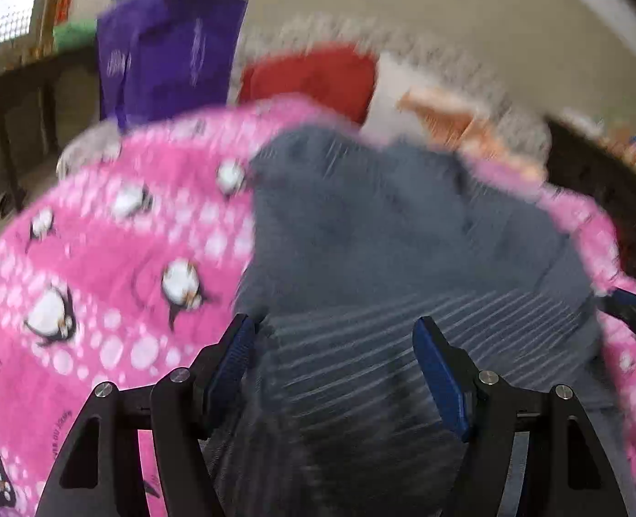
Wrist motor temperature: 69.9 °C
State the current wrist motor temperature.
The wrist motor temperature is 69.9 °C.
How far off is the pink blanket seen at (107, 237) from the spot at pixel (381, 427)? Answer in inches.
roughly 9.8 inches
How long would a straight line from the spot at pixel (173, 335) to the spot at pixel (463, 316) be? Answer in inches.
~7.7 inches
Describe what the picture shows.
Two black gripper fingers with blue pads are held over a dark grey garment lying on a pink penguin-print blanket, with a purple bag and some cushions behind it.
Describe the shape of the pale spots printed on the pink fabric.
The pale spots are roughly round.
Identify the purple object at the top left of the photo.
It is a purple bag.
